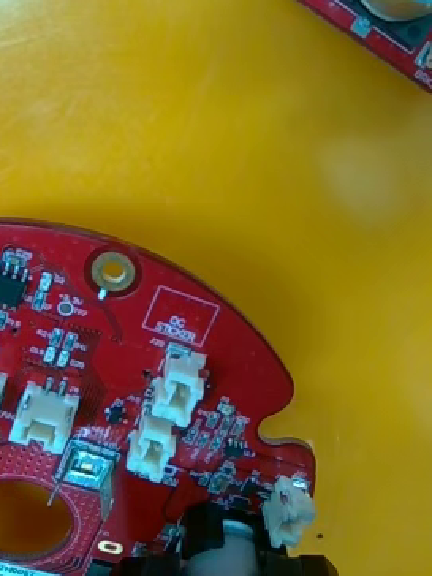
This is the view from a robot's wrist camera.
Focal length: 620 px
**Checking: how far is the point at (x=409, y=111) from my camera right now, in cm? No need to be exact.**
11 cm.

**What's the z-distance of the point at (x=45, y=35) from the camera, in cm? No need to be exact.**
10 cm.

**What's the distance to the point at (x=49, y=565) from the camera position, in cm? No need to be exact.**
11 cm.

**Tell me: the point at (x=409, y=483) or the point at (x=187, y=92), which is nearer the camera?**
The point at (x=187, y=92).

